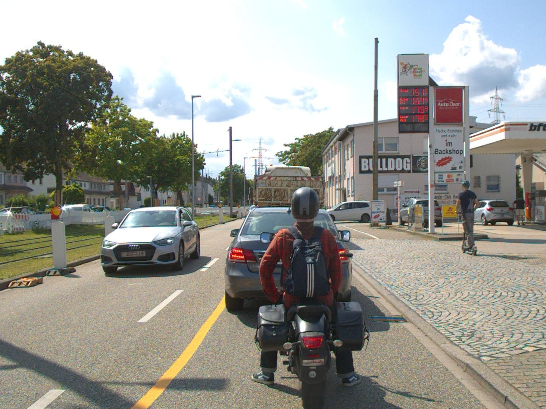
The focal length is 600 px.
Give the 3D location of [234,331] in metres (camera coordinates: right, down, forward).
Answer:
(-0.47, 1.51, 7.57)

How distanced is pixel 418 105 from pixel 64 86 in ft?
79.0

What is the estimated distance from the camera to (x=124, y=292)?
10.9 m

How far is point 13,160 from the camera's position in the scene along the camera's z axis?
3825 cm

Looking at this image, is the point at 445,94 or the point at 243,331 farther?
the point at 445,94

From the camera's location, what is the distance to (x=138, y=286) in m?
11.8

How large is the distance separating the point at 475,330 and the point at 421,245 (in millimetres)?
13642

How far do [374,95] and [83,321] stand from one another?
1204 inches

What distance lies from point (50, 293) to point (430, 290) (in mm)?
6838

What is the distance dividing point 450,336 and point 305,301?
298 centimetres

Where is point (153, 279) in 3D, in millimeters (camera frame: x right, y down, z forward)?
(-2526, 1508, 12854)

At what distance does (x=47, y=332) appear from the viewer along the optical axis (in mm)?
7745

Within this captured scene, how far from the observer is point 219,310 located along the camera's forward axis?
30.4 feet

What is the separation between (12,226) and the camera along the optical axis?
33.7m

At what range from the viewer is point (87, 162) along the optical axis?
1804 inches

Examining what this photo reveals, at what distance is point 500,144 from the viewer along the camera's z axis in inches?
1244

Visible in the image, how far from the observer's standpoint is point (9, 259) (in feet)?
62.2

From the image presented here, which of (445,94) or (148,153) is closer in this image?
(445,94)

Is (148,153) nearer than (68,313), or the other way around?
(68,313)

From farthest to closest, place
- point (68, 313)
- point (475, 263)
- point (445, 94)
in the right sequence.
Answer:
point (445, 94) > point (475, 263) > point (68, 313)

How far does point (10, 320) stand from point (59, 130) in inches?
1313

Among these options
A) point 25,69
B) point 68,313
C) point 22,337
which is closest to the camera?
point 22,337

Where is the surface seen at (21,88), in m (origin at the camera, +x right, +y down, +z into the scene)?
(-15.96, -7.01, 39.05)
